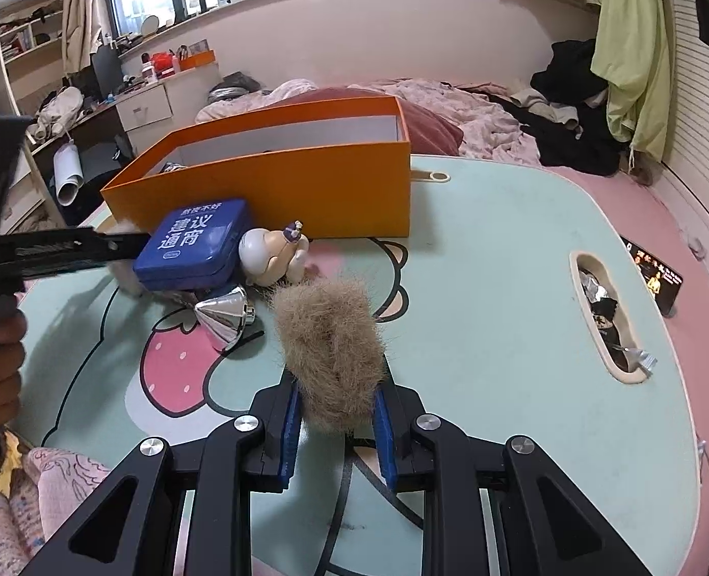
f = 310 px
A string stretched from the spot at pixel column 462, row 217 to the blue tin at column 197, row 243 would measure 0.18 m.
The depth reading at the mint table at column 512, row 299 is 0.16 m.
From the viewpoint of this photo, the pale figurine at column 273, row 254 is 0.16 m away.
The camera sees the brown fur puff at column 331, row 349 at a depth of 0.10 m.
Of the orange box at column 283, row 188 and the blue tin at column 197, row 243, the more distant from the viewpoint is the orange box.
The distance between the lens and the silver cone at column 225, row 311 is 0.14 m.
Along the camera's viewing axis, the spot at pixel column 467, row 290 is 0.17 m out.
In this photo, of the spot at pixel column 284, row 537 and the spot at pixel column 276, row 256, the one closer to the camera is the spot at pixel column 284, row 537.
